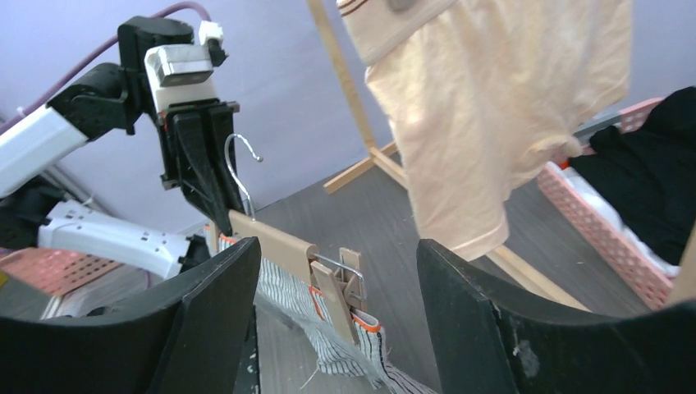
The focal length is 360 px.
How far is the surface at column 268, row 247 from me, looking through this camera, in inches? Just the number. 11.0
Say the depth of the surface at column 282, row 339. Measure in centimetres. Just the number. 57.8
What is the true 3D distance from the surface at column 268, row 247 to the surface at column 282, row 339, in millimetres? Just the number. 356
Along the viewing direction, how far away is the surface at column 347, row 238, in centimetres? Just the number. 68.7
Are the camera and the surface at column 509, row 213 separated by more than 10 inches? Yes
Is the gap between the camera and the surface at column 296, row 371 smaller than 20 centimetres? No
